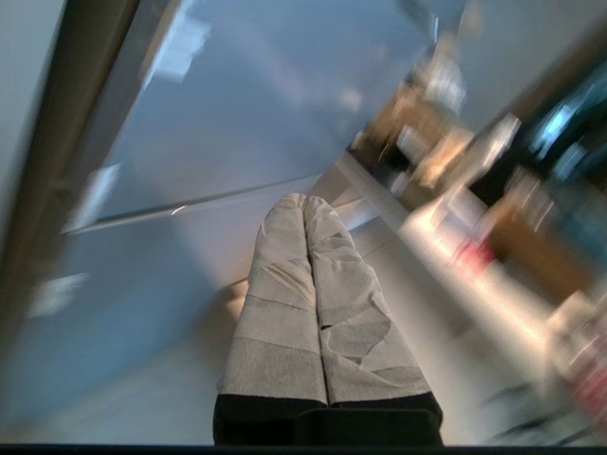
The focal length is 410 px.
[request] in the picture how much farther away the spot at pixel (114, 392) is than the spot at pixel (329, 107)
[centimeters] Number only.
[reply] 30.4
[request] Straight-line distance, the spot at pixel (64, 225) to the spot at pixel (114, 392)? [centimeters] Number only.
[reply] 71.0
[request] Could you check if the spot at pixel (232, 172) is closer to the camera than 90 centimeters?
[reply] Yes.
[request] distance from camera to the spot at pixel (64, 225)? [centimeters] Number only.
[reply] 47.9
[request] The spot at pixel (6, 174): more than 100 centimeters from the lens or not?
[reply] No.
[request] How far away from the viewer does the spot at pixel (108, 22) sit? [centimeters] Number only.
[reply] 35.7
